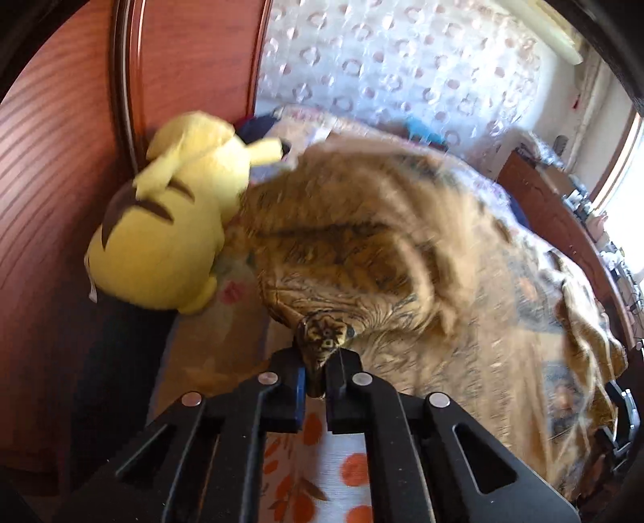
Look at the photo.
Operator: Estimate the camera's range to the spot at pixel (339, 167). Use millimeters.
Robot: 181 millimeters, roughly.
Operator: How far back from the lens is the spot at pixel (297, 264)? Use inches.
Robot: It's about 5.9 inches away.
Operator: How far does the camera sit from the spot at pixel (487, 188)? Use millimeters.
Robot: Around 1109 millimeters.
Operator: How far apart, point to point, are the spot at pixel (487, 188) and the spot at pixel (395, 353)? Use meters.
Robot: Around 1.426 meters.
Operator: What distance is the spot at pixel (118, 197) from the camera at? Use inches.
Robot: The camera is 9.5 inches from the spot at pixel (118, 197).
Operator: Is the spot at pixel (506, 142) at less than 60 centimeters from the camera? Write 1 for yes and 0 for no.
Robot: 0
